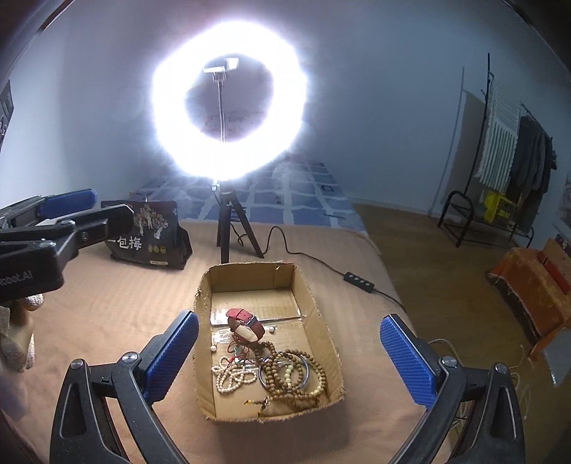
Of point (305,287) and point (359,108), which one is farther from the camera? point (359,108)
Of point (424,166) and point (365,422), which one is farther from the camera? point (424,166)
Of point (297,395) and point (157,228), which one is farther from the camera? point (157,228)
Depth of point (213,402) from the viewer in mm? 227
